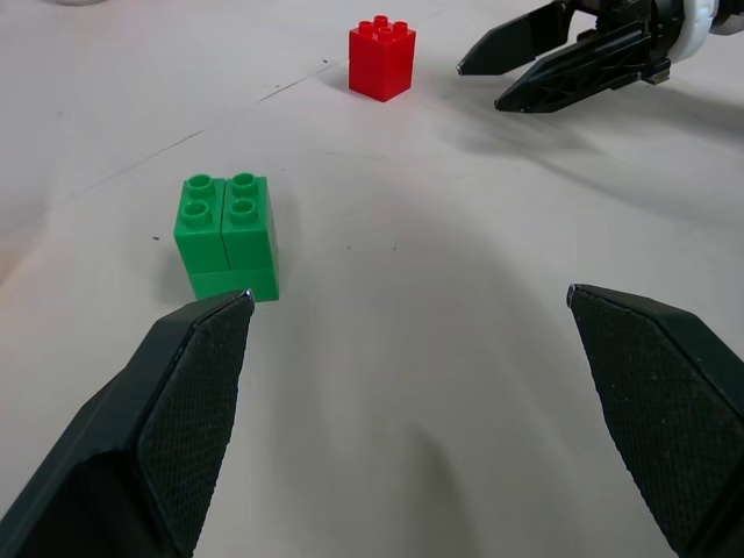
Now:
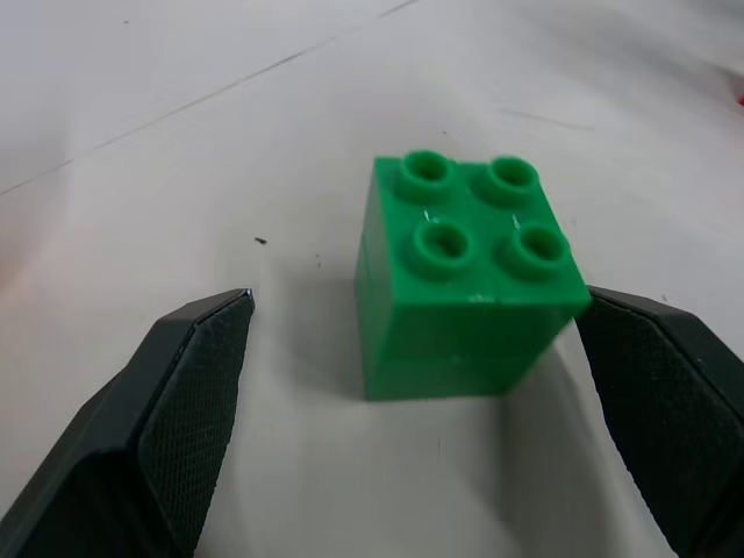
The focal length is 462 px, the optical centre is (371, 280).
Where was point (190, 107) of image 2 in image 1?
[130, 174]
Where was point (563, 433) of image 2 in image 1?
[315, 316]
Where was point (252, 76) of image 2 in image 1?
[172, 151]
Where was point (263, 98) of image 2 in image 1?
[177, 163]
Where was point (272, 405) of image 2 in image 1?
[155, 315]
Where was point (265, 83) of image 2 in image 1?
[180, 154]
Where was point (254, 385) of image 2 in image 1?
[146, 307]
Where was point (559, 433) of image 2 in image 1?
[313, 316]
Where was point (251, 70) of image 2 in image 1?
[172, 147]
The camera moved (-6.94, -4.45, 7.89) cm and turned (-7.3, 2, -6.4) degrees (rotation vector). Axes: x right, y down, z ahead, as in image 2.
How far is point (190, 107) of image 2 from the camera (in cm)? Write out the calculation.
In image 1: (130, 174)
Lens distortion: small
Without the rotation = (130, 174) rotated by (7.3, -2, 6.4) degrees = (116, 78)
Shift in x = 116 - 190 = -74 px
Pixels from centre = 116 - 371 = -255 px
Depth = (focal length · move right - pixels from centre · move ahead) / shift = (462 · (-6.94) - (-255) · 7.89) / (-74) = (-3206.28 - (-2011.95)) / (-74) = -1194.33 / (-74) = 16.1 cm
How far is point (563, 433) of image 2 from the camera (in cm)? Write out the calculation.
In image 1: (315, 316)
Lens distortion: small
Without the rotation = (315, 316) rotated by (7.3, -2, 6.4) degrees = (298, 250)
Shift in x = 298 - 563 = -265 px
Pixels from centre = 298 - 371 = -73 px
Depth = (focal length · move right - pixels from centre · move ahead) / shift = (462 · (-6.94) - (-73) · 7.89) / (-265) = (-3206.28 - (-575.97)) / (-265) = -2630.31 / (-265) = 9.9 cm
